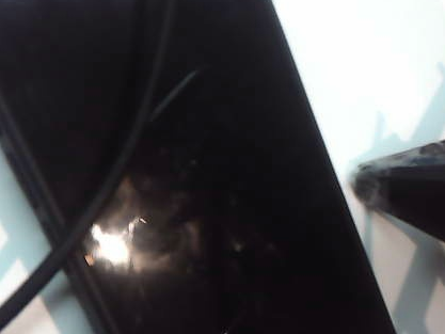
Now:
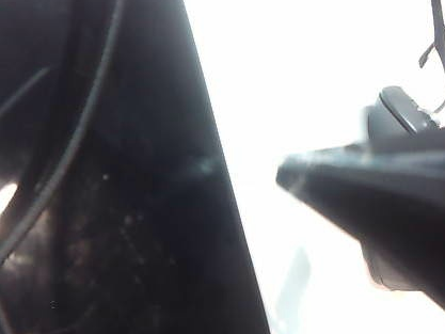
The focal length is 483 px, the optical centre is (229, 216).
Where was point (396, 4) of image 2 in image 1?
out of view
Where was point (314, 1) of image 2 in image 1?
out of view
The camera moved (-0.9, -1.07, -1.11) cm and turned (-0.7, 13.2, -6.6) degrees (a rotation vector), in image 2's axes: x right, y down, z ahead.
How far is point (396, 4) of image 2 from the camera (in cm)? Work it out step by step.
Match in image 1: out of view, so can't triangulate
Depth by eye ≈ 28.7 cm
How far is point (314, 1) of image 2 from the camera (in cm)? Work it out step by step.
Match in image 1: out of view, so can't triangulate
Depth by eye ≈ 21.0 cm
